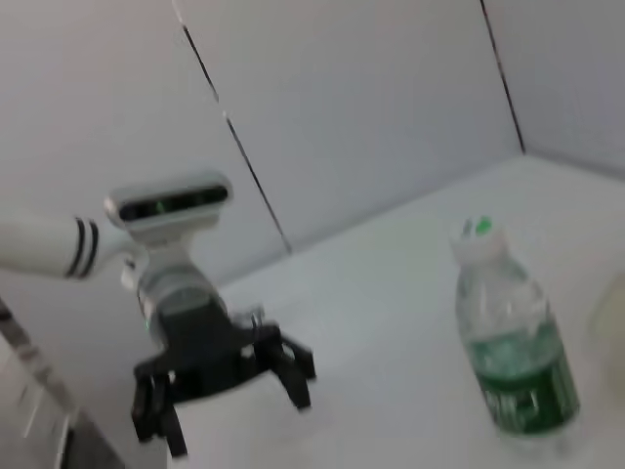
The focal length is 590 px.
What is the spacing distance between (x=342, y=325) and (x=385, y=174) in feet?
1.07

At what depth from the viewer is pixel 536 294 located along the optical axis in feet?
1.20

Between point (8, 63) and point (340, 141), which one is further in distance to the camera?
point (340, 141)

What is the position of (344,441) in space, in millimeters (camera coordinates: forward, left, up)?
(498, -21, -172)

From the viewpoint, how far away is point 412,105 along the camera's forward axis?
88.9 cm

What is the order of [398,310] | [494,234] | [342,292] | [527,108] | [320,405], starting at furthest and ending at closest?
[527,108] > [342,292] > [398,310] > [320,405] > [494,234]

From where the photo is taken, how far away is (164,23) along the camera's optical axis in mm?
788

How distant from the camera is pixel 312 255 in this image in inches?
35.08

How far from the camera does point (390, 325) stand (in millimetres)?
632

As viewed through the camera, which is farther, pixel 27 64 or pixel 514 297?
pixel 27 64

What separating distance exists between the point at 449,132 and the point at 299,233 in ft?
0.92

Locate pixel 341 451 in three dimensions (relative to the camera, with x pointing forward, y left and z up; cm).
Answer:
(48.8, -1.8, -17.7)

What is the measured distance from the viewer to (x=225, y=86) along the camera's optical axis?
0.83m

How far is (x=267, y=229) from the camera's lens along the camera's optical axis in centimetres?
90.8

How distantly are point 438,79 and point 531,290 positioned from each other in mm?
586

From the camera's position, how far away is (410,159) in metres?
0.92

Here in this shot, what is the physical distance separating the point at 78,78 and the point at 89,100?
0.03m

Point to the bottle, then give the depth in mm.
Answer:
[512, 362], 365 mm
